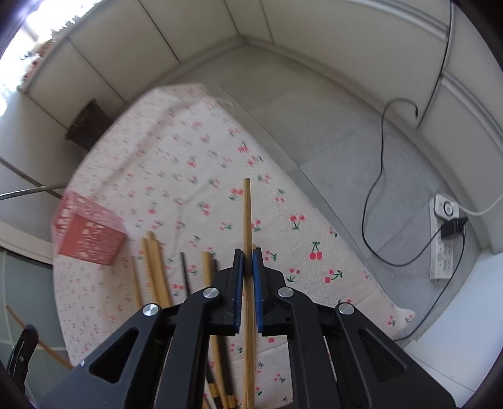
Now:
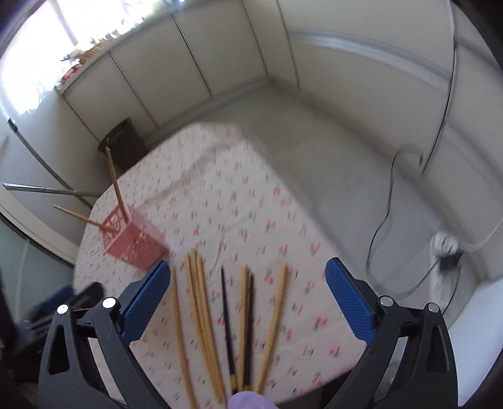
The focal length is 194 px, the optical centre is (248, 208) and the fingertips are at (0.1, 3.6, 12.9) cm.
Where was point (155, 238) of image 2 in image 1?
[109, 225]
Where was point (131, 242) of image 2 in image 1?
[83, 236]
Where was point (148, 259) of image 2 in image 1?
[107, 251]
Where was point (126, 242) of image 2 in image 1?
[77, 237]
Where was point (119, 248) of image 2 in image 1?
[71, 246]
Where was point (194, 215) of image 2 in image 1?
[151, 190]
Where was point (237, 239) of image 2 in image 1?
[198, 214]
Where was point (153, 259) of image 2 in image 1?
[112, 250]
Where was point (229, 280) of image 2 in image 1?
[192, 269]
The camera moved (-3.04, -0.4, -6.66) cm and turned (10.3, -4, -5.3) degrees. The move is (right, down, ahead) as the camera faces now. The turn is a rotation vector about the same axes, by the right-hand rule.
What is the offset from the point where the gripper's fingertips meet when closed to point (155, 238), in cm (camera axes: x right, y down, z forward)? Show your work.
In image 1: (109, 225)
Lens distortion: too large to triangulate
Estimated depth ≈ 29.5 cm
Right of the camera ≈ -15.5 cm
Down from the camera ≈ 5.1 cm
From the fingertips = (right, down, depth) − fingertips = (-15.5, 5.1, 29.5) − (0.1, 3.6, 12.9) = (-15.6, 1.5, 16.6) cm
Would the fingertips close on that exact spot? no
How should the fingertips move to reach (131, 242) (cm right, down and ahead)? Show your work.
In image 1: (83, 236)
Lens distortion: too large to triangulate
Estimated depth ≈ 25.8 cm
Right of the camera ≈ -18.0 cm
Down from the camera ≈ 5.2 cm
From the fingertips = (right, down, depth) − fingertips = (-18.0, 5.2, 25.8) − (0.1, 3.6, 12.9) = (-18.1, 1.6, 12.9) cm
Would the fingertips close on that exact spot? no
